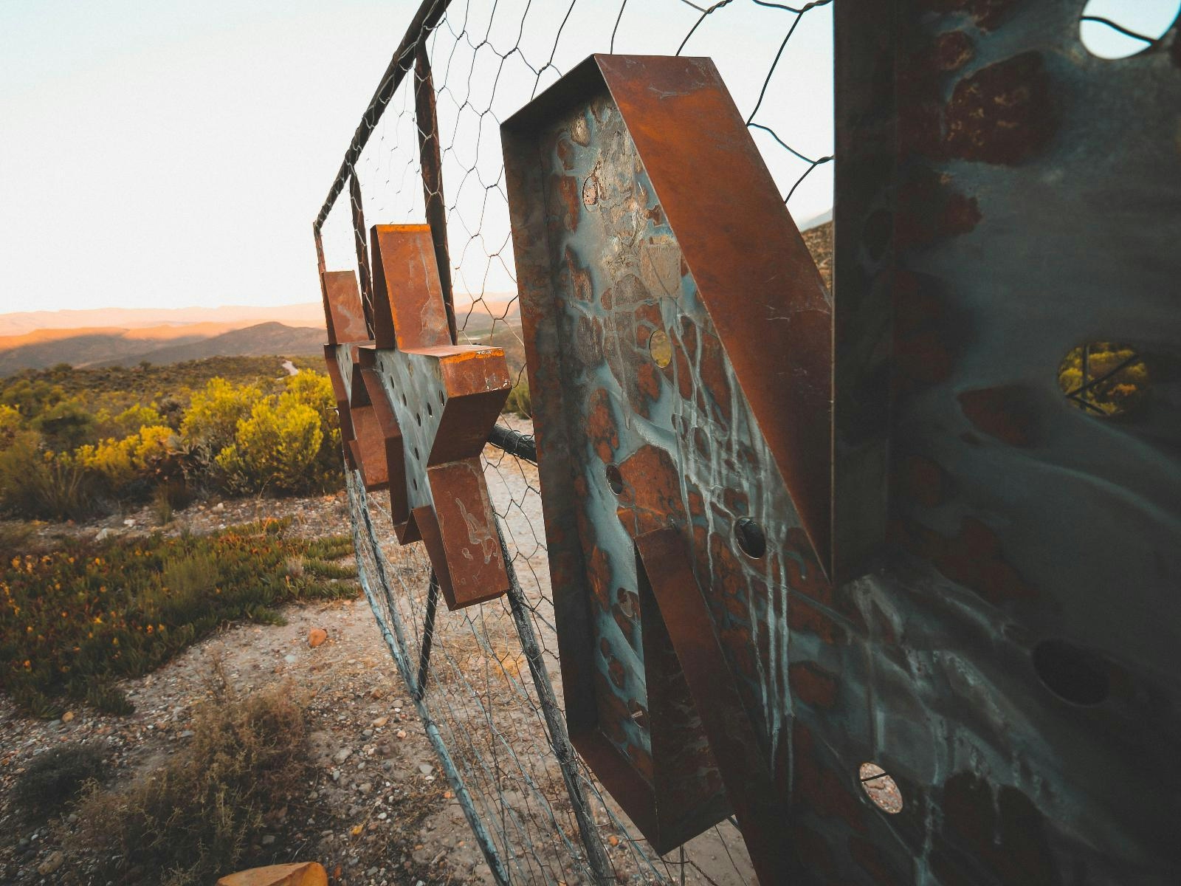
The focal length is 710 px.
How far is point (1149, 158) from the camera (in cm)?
29.4
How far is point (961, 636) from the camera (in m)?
0.37
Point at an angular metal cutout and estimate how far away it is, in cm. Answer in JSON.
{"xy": [667, 404], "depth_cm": 52.1}
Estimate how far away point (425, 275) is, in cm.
99.7
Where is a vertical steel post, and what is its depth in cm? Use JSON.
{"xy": [434, 174], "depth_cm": 99.2}
